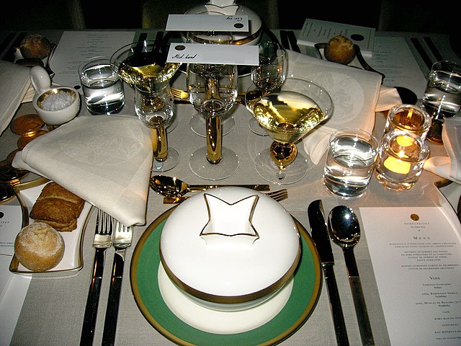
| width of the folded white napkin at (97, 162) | 7.7 inches |
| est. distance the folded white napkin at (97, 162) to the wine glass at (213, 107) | 8.1 inches |
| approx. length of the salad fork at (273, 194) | 7.9 inches |
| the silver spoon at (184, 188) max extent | 7.7 inches |
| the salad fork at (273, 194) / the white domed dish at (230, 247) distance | 10.1 inches |
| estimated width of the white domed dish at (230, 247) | 6.8 inches |
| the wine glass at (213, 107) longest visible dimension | 7.4 inches |
